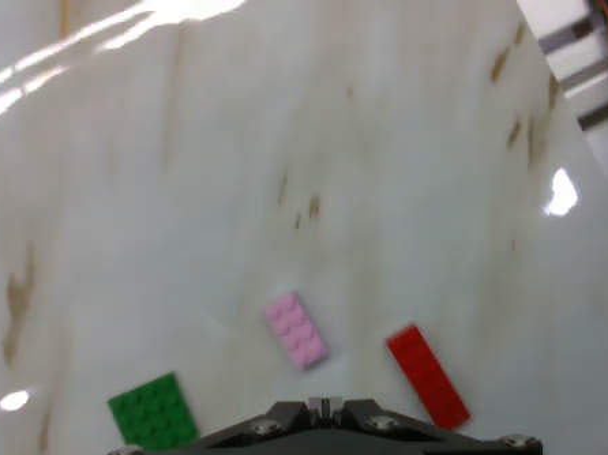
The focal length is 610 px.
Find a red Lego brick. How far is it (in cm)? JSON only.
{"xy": [417, 361], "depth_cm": 28.2}
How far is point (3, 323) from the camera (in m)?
0.289
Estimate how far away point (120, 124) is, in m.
0.288
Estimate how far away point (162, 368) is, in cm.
28.9
